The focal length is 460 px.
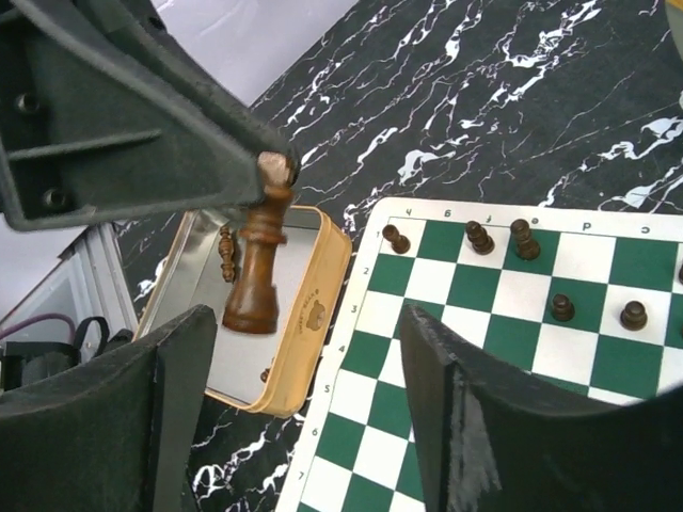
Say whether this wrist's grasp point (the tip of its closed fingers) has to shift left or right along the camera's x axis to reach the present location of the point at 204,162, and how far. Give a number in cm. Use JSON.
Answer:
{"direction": "left", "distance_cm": 2.8}

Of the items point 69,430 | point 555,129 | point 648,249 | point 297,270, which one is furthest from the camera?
point 297,270

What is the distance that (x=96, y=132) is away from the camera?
5.56 inches

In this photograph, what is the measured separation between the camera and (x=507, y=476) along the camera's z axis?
65 mm

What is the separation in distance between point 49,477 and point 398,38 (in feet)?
1.818

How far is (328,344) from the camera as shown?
417mm

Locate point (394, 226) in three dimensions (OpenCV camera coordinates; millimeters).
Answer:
(45, -25, 396)

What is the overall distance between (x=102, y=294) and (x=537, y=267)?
1.749ft

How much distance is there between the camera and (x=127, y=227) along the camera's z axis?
63.6cm

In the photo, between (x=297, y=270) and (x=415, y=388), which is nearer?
(x=415, y=388)

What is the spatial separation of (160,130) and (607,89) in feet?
1.276

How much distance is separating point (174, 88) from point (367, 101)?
1.285 feet

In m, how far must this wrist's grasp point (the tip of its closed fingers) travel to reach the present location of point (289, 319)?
0.229

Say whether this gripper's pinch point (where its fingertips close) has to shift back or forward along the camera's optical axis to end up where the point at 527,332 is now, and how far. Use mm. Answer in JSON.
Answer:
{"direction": "forward", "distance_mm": 194}

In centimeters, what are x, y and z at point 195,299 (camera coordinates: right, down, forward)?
(-16.2, 4.8, 51.0)

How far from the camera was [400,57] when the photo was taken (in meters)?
0.516

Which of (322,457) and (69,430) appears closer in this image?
(69,430)

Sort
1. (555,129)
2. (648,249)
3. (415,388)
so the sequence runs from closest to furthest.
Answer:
(415,388) → (648,249) → (555,129)

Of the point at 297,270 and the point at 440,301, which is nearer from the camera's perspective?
the point at 440,301

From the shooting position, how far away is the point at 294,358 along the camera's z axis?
383mm

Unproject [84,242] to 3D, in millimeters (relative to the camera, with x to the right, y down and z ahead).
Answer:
(-383, -20, 677)

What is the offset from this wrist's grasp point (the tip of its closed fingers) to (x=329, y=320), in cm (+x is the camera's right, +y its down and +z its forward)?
(0.1, 3.9, 27.0)

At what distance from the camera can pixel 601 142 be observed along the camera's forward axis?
37.4 centimetres

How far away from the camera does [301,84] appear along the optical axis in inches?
22.74

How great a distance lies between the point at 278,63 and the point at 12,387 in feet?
1.575

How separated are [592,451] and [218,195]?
11.3 cm

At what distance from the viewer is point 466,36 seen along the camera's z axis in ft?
1.585
